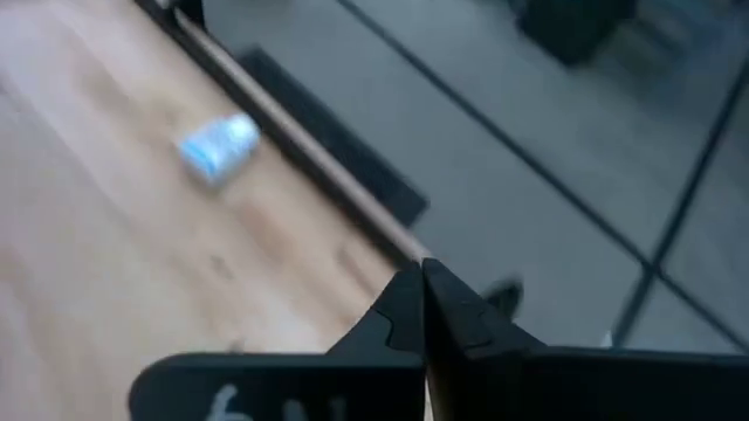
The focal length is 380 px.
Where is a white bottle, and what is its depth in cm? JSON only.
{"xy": [217, 147], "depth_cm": 42.7}
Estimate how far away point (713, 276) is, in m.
1.84
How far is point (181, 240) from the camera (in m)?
0.39
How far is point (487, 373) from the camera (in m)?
0.05
